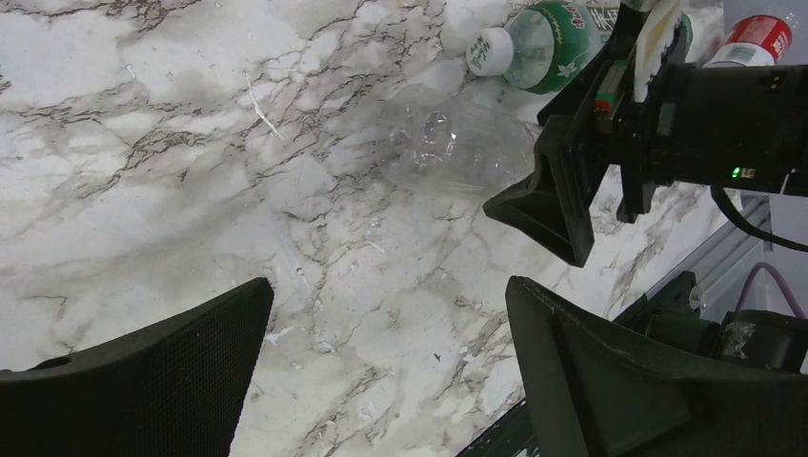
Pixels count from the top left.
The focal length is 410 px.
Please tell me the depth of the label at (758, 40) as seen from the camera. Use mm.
That's 441 mm.
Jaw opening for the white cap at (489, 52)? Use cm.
About 3.3 cm, judging by the image.
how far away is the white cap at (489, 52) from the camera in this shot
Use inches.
I'd estimate 10.7 in.
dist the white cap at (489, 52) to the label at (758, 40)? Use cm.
37.6 cm or so.
